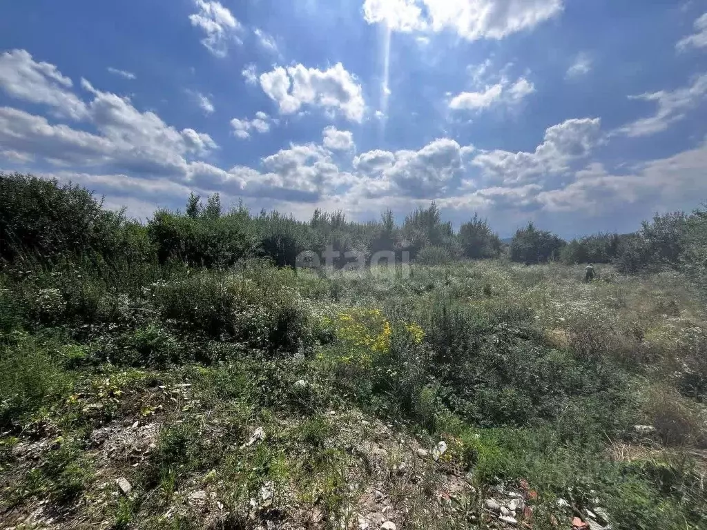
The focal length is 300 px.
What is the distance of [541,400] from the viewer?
373 centimetres

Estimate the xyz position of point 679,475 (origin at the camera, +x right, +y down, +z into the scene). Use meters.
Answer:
(2.50, 1.61, 2.27)

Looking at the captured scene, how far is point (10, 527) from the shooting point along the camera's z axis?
5.79 ft

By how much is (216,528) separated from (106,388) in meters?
2.05

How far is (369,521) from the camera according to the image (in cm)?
201

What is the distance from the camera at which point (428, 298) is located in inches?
308

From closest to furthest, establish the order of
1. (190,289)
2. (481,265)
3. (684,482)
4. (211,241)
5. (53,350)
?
(684,482), (53,350), (190,289), (211,241), (481,265)

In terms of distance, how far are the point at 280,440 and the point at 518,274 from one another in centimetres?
1375

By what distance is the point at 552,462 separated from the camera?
99.7 inches

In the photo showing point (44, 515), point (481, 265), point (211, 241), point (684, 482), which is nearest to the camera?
point (44, 515)

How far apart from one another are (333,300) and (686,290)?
8292mm

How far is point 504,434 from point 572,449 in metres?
0.57

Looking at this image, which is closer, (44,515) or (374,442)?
(44,515)

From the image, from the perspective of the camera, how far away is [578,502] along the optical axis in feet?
7.13

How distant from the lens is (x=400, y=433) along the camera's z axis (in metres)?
3.02

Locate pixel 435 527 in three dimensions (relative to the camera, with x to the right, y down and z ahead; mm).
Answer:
(528, 1695, 1916)

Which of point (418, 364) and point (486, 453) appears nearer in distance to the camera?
point (486, 453)

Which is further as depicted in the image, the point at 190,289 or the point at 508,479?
the point at 190,289

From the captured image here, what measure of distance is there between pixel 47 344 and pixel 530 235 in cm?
3271

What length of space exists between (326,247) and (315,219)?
7.88m

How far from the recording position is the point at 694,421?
316 cm

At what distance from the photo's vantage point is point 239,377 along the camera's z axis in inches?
138

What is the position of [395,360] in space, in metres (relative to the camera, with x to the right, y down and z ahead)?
(0.56, 1.28, 3.98)
